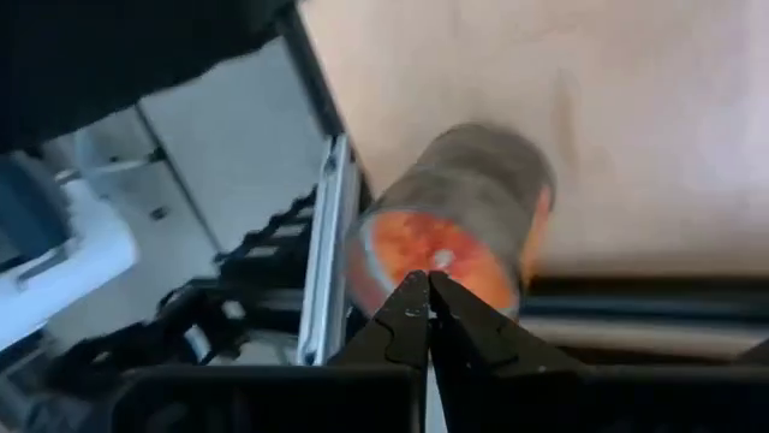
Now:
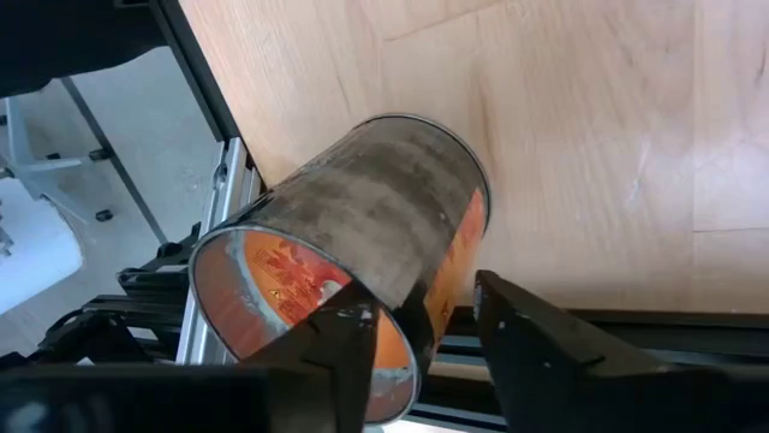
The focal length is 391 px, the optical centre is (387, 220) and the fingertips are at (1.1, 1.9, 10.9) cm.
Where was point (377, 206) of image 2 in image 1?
[482, 193]
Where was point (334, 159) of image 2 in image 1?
[443, 158]
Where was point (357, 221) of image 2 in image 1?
[473, 204]
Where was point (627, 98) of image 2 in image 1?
[693, 97]
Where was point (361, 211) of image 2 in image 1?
[473, 196]
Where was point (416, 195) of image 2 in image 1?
[506, 185]
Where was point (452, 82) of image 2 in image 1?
[538, 90]
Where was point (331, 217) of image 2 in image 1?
[455, 200]
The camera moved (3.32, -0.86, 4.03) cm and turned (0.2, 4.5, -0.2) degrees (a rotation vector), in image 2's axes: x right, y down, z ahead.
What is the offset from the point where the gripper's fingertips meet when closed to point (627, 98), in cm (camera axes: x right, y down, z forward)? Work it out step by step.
Same point in image 1: (693, 97)
Lens distortion: small, but the parallax is too slight for a reliable depth
Estimated depth ≈ 13.1 cm
Right of the camera = (x − centre x) × depth ÷ focal length = (627 − 387) × 13.1 ÷ 391 = 8.0 cm
Down from the camera = (y − centre y) × depth ÷ focal length = (98 − 220) × 13.1 ÷ 391 = -4.1 cm
From the fingertips = (right, down, depth) − fingertips = (8.0, -4.1, 13.1) − (1.1, 1.9, 10.9) = (6.9, -6.0, 2.2) cm
Is that point where the fingertips would close? no
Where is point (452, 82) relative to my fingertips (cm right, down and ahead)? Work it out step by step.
Same point in image 1: (538, 90)
Lens distortion: small
Without the rotation = (538, 90) rotated by (-0.2, -4.5, 0.2) degrees = (504, 95)
Disparity in x = 504 − 452 = 52 px
Pixels from centre = 504 − 387 = 117 px
Depth = (focal length × move right − pixels from centre × move ahead) ÷ disparity = (391 × 3.32 − 117 × 4.03) ÷ 52 = (1298.12 − 471.51) ÷ 52 = 826.61 ÷ 52 = 15.9 cm
Right of the camera = (x − centre x) × depth ÷ focal length = (452 − 387) × 15.9 ÷ 391 = 2.6 cm
Down from the camera = (y − centre y) × depth ÷ focal length = (82 − 220) × 15.9 ÷ 391 = -5.6 cm
From the fingertips = (right, down, depth) − fingertips = (2.6, -5.6, 15.9) − (1.1, 1.9, 10.9) = (1.5, -7.5, 5.0) cm
Is that point where the fingertips would close? no
